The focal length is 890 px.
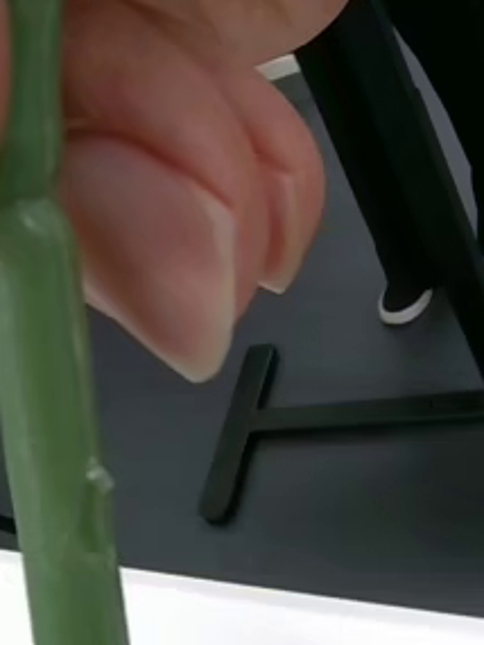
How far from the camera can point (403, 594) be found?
50.74 inches

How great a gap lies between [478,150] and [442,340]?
35.0 centimetres

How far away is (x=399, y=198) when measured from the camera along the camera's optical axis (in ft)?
4.91

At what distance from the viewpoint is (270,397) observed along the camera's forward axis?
1.70m

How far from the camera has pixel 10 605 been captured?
0.58m

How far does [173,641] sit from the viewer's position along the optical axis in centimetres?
50.7

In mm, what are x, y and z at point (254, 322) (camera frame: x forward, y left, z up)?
(1865, -23, 0)

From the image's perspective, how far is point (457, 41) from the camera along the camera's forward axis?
49.77 inches

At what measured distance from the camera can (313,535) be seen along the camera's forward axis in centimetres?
142.6

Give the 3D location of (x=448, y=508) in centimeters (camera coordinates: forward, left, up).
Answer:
(135.6, -30.8, -27.8)

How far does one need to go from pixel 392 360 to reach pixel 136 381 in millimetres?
570

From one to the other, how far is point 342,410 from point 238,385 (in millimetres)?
249

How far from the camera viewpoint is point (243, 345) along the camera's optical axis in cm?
183.4

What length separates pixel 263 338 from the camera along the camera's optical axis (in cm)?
181.7

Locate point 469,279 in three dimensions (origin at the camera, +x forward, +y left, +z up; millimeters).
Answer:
(1249, -309, 58)
